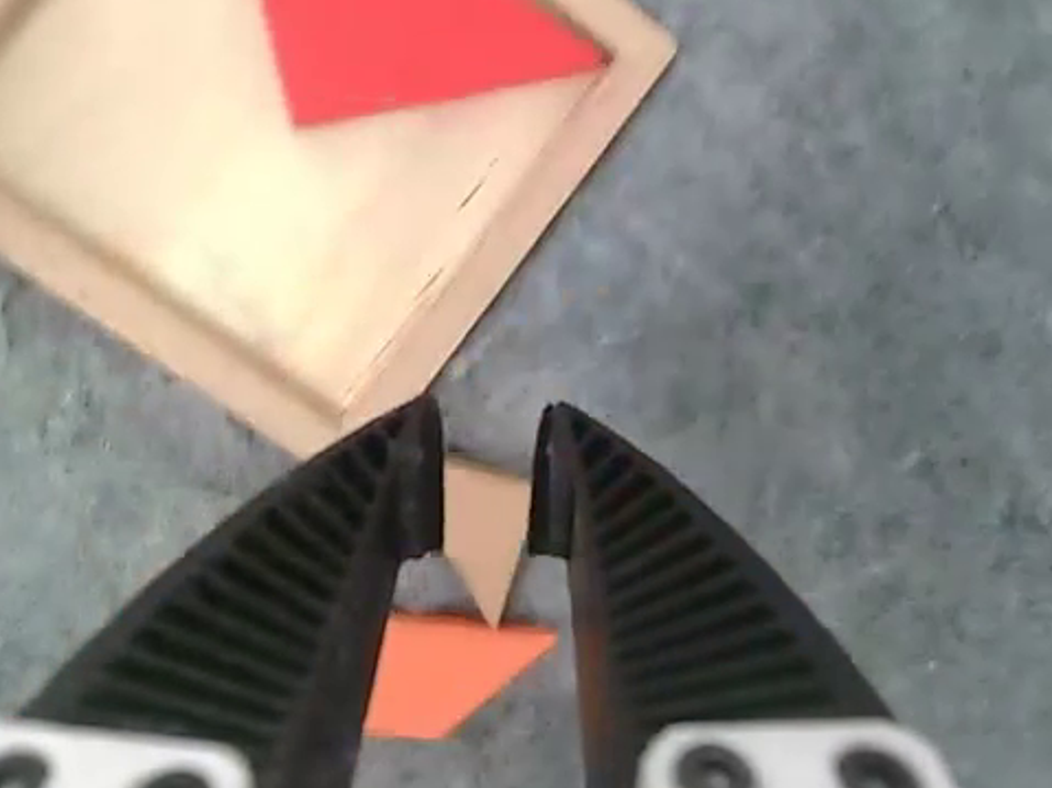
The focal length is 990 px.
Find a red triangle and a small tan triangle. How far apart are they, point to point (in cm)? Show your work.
Red triangle: pixel (385, 23), depth ≈ 20.7 cm
Small tan triangle: pixel (488, 501), depth ≈ 22.2 cm
Offset across the image ≈ 10.6 cm
Depth offset = 22.2 − 20.7 = 1.5 cm
Straight-line distance = √(offset across the image² + depth offset²) = √(10.6² + 1.5²) = 10.7 cm
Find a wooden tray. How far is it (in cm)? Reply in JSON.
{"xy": [84, 113], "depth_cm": 20.7}
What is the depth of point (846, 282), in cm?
23.8
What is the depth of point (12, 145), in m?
0.205
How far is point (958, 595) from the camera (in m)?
0.248
